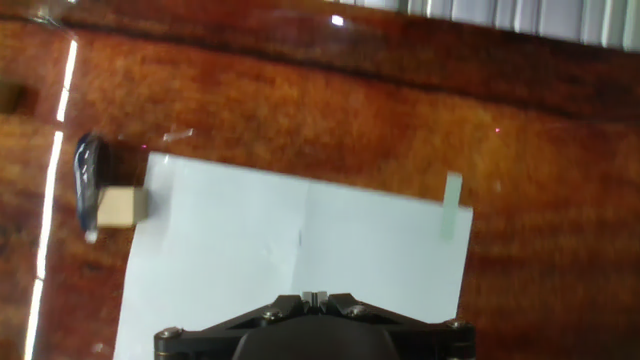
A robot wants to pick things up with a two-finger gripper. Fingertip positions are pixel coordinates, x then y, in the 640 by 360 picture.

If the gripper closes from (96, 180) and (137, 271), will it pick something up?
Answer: No

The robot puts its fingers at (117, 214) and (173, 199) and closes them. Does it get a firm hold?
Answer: No

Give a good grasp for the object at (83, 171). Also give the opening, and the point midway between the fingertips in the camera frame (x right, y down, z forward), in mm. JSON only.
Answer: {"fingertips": [[66, 182], [139, 150]], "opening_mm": 71, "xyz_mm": [-195, -9, 403]}

